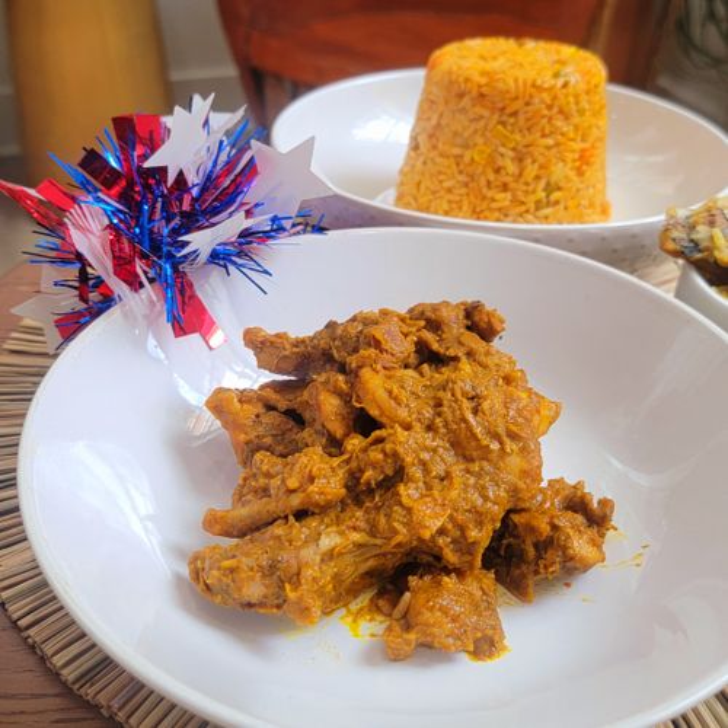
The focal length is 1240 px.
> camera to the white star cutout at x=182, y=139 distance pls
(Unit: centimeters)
around 56.1 centimeters
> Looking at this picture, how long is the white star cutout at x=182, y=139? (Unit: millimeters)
around 45 millimeters
